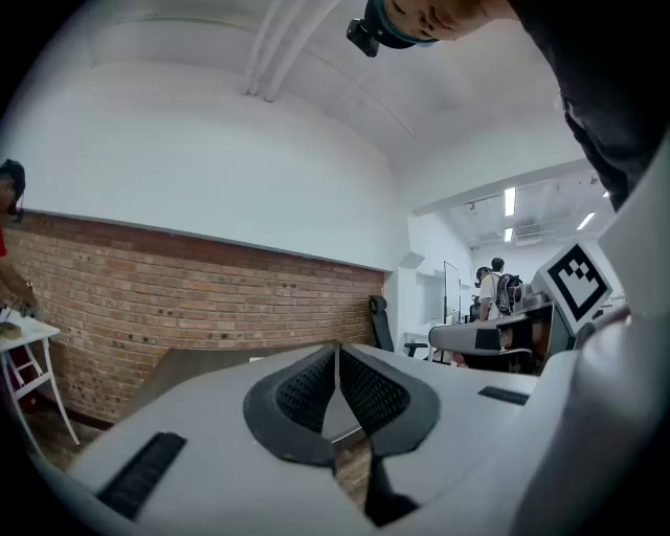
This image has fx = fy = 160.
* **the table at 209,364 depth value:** 0.59 m
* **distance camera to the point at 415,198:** 1.67 m
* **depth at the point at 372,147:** 1.85 m
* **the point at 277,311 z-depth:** 1.06 m
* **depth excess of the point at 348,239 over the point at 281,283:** 0.24 m
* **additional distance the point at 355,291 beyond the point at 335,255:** 0.27 m
